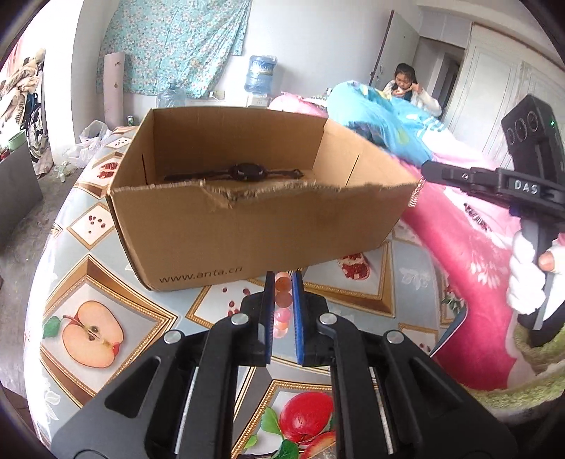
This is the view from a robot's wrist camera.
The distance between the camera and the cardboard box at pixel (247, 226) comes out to 0.155 meters.
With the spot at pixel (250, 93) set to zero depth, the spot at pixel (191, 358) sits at -1.607 meters.
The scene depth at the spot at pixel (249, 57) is 1.551 meters.
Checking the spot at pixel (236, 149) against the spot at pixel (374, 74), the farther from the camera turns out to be the spot at pixel (374, 74).
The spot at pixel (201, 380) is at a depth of 0.048 meters.
